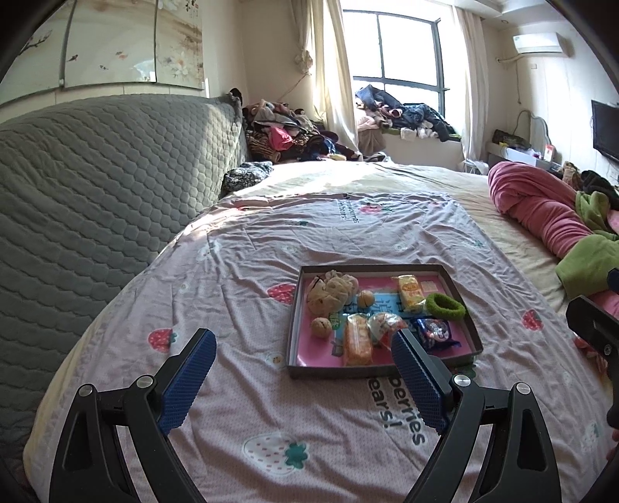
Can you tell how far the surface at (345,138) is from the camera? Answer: 216.3 centimeters
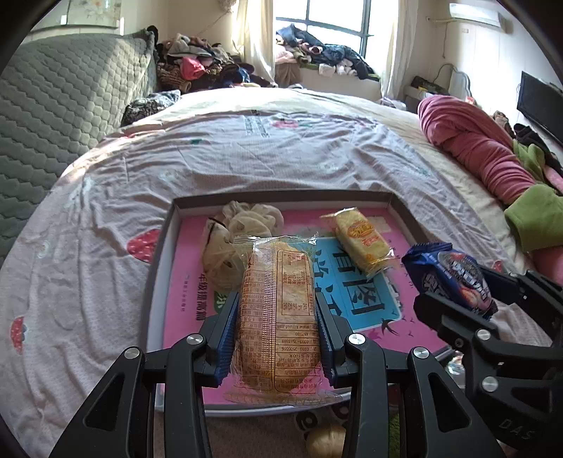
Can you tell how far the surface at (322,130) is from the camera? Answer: 50.5 centimeters
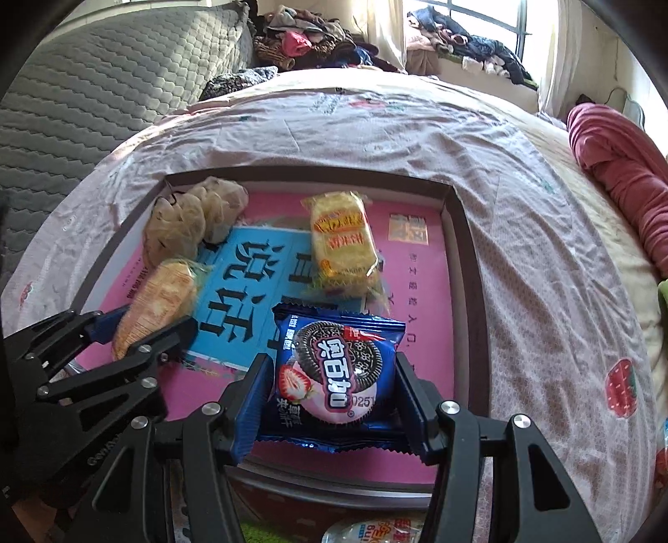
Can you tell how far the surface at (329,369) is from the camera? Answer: 10.1 centimeters
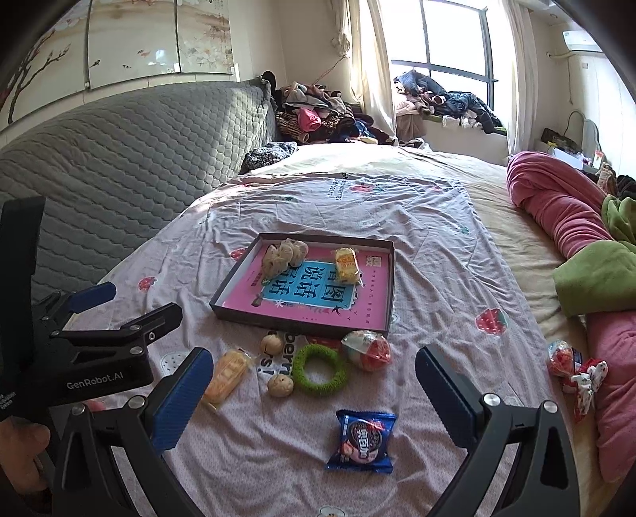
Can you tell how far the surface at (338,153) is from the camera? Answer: 127.8 centimeters
